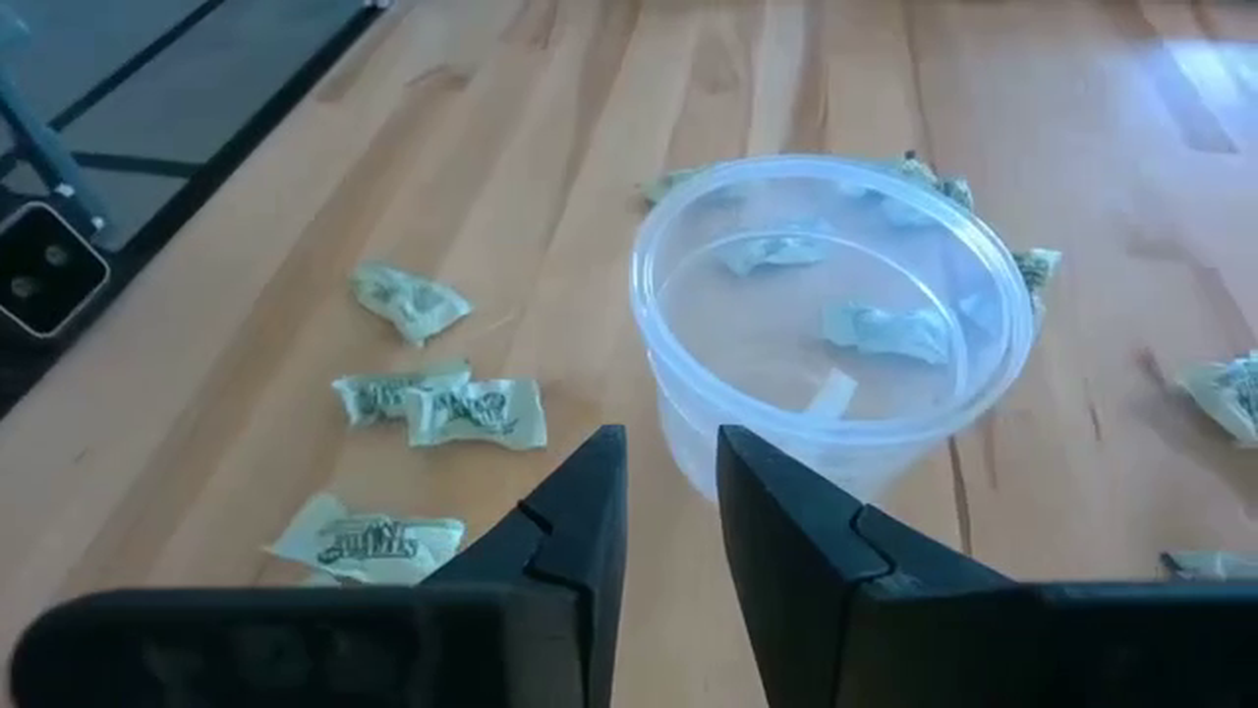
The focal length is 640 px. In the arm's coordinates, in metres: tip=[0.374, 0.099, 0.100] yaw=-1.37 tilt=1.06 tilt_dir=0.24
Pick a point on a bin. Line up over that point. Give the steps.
Bin: pixel (830, 323)
Where the gripper would land: (683, 649)
Error right in the image: about 0.069 m
Error up in the image: about 0.127 m
Image right, in the arm's axes = (cos(yaw), sin(yaw)) = (cos(-1.37), sin(-1.37)) = (0.199, -0.980)
Image up, in the arm's axes = (-sin(yaw), cos(yaw)) = (0.980, 0.199)
Move = error right * image right + error up * image up = 0.069 * (0.199, -0.980) + 0.127 * (0.980, 0.199) = (0.138, -0.042) m
Goal = tip + move = (0.374, 0.099) + (0.138, -0.042) = (0.512, 0.057) m
Distance to move = sqrt(0.138^2 + (-0.042)^2) = 0.144 m
Lined up to begin with (within 0.02 m)? 0.144 >= 0.02, so no
